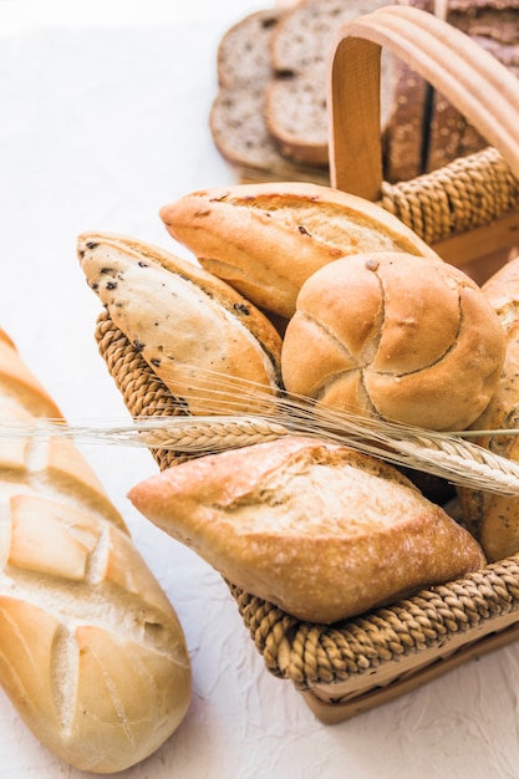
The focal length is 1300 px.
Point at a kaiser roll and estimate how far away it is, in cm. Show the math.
Position in the image: (393, 341)
Opposite edges: (289, 324), (503, 359)
Span in pixels = √((503 - 289)² + (359 - 324)²) = 217 px
Physical span ≈ 9.6 cm
Distance from the camera = focal length × physical span / span in pixels = 1300 × 9.6 / 217 = 57.5 cm
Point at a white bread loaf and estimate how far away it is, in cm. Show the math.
Position in the image: (309, 527)
Opposite edges: (130, 492), (483, 561)
Span in pixels = √((483 - 130)² + (561 - 492)²) = 360 px
Physical span ≈ 15.1 cm
Distance from the camera = focal length × physical span / span in pixels = 1300 × 15.1 / 360 = 54.5 cm
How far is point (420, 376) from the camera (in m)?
0.571
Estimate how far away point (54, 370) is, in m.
0.782
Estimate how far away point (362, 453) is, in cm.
58.1
